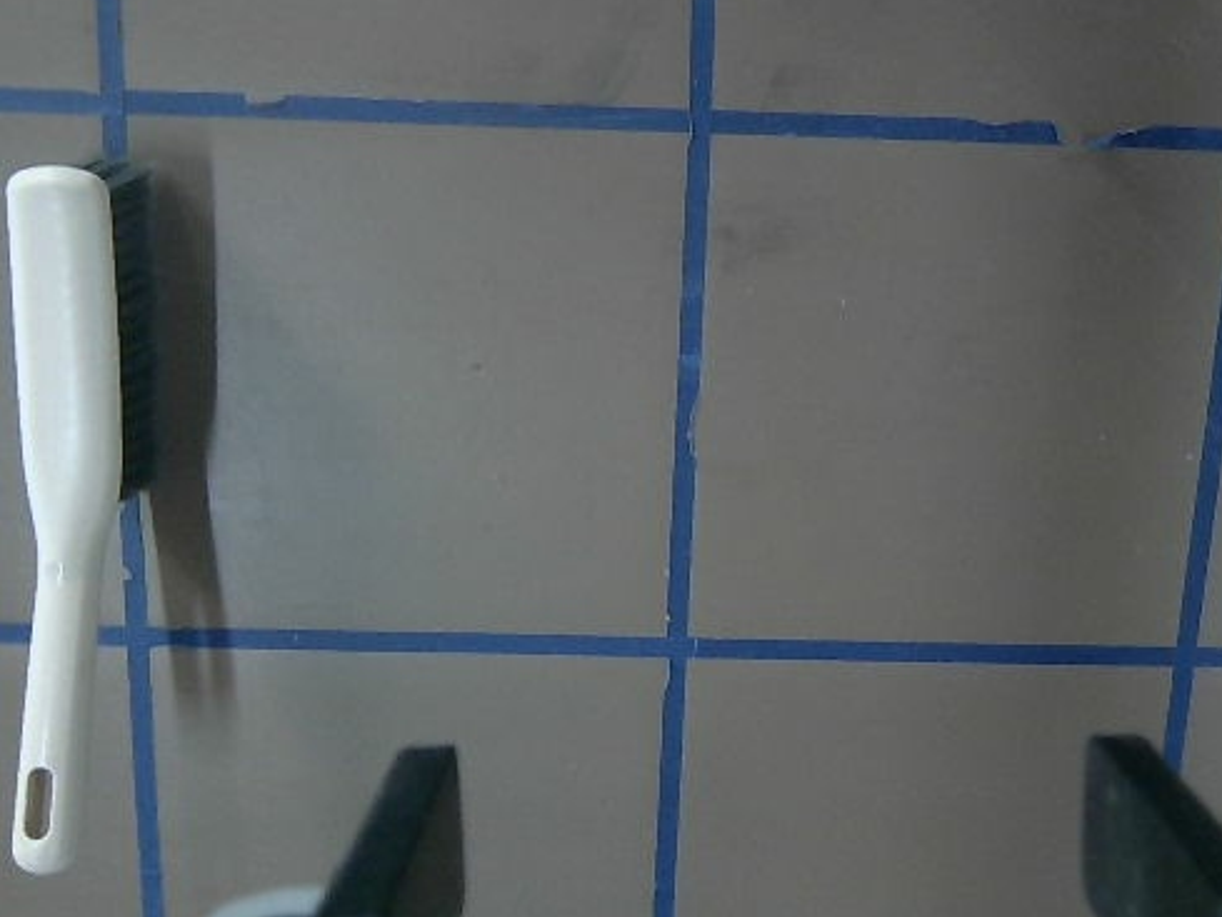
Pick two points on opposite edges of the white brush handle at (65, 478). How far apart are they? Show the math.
True size ≈ 27.2 cm
Endpoints: (63, 168), (69, 863)
Size in the image = √((69 - 63)² + (863 - 168)²) = 695 px
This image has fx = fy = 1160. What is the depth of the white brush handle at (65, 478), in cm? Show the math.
Depth = focal length · true size / size in the image = 1160 · 27.2 / 695 = 45.4 cm
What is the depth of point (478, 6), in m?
0.473
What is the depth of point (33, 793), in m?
0.452
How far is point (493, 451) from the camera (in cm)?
51.0
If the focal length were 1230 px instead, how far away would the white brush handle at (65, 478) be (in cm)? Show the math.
Depth = focal length · true size / size in the image = 1230 · 27.2 / 695 = 48.1 cm
